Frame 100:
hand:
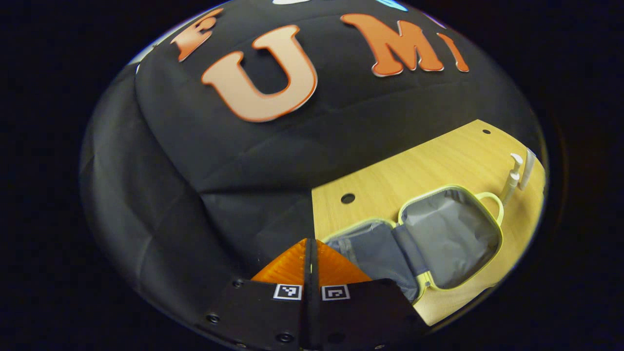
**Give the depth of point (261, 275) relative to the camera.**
7.8 centimeters

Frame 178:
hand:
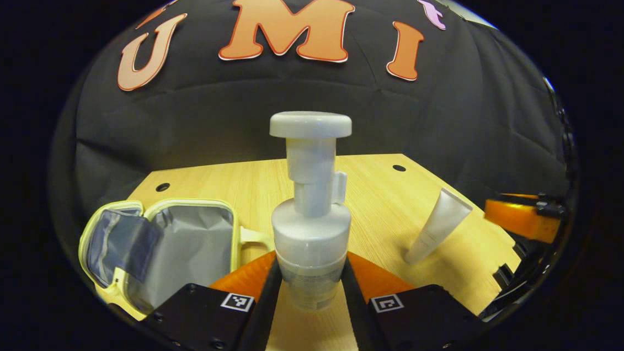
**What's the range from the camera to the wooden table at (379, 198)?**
47.1 centimeters

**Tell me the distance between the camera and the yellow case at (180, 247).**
25.9 centimeters

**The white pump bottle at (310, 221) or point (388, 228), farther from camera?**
point (388, 228)

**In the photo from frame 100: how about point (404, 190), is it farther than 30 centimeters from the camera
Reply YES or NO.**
YES

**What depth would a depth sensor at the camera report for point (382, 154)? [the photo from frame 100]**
62.2 centimeters

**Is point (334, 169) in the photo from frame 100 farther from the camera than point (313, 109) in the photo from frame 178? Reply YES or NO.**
YES

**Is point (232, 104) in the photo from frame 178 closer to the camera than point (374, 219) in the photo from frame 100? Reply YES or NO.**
NO

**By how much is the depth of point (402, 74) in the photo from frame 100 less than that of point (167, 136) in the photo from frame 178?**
10.6 centimeters

